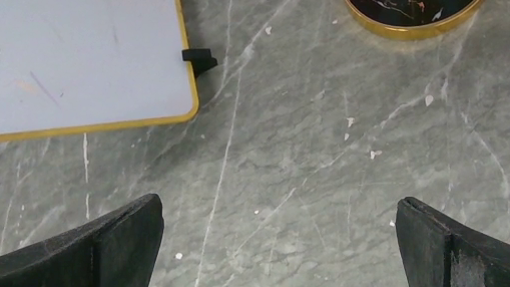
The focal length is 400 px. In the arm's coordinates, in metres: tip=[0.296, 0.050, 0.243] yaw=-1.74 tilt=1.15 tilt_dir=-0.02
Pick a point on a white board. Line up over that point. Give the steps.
White board: pixel (78, 35)
Where the gripper would land: (368, 233)
Gap right in the image ≈ -0.282 m
Gap up in the image ≈ 0.202 m
Image right, in the arm's axes = (cos(yaw), sin(yaw)) = (cos(-1.74), sin(-1.74)) = (-0.168, -0.986)
Image up, in the arm's axes = (-sin(yaw), cos(yaw)) = (0.986, -0.168)
Move = gap right * image right + gap up * image up = -0.282 * (-0.168, -0.986) + 0.202 * (0.986, -0.168) = (0.247, 0.244) m
New position = tip + move = (0.296, 0.050) + (0.247, 0.244) = (0.543, 0.294) m
Distance to move = sqrt(0.247^2 + 0.244^2) = 0.347 m
Lined up already (within 0.02 m)? 0.347 >= 0.02, so no
